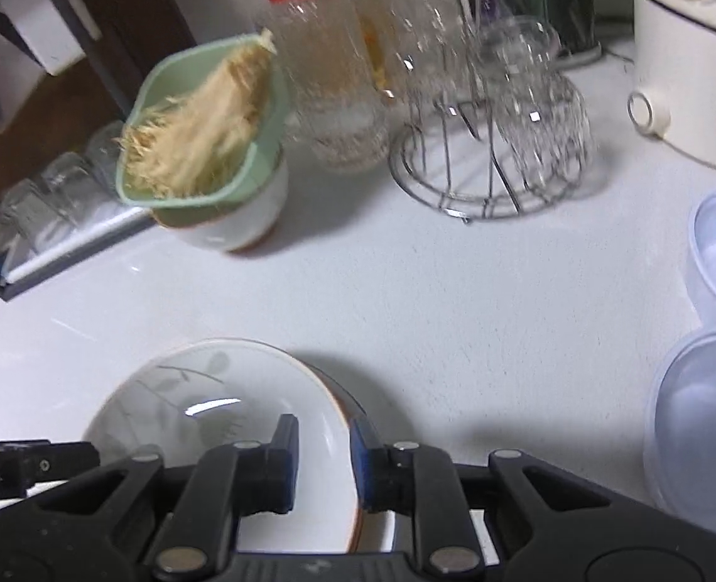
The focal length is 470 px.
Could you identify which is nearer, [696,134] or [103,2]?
[696,134]

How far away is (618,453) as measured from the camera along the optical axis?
0.217m

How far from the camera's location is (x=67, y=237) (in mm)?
471

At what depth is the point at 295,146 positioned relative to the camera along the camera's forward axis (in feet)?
1.484

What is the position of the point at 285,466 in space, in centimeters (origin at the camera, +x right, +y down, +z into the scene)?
(-1.6, 3.8, 9.6)

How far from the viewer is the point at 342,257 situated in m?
0.348

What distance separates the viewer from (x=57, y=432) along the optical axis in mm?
315

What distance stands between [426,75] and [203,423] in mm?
309

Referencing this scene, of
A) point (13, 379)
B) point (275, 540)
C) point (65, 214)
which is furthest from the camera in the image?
point (65, 214)

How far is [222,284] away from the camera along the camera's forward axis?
1.193 ft

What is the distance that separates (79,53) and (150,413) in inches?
11.53

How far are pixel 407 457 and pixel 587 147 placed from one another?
0.360 meters

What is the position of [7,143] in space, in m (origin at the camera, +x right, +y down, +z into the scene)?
(-0.393, -0.176, 0.400)

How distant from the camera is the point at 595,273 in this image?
28.7 centimetres

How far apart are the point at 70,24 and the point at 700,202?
0.471 metres

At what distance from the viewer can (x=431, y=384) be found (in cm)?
27.2

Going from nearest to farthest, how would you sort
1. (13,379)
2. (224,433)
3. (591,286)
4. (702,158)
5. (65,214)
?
1. (224,433)
2. (591,286)
3. (702,158)
4. (13,379)
5. (65,214)

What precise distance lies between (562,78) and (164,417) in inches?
13.38

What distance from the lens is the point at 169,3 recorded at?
1.184 ft

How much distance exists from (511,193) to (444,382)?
15.5 centimetres

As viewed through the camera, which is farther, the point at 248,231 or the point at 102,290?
the point at 102,290

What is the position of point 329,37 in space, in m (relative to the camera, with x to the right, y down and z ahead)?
(-0.019, -0.197, 0.323)

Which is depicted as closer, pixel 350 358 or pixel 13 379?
pixel 350 358
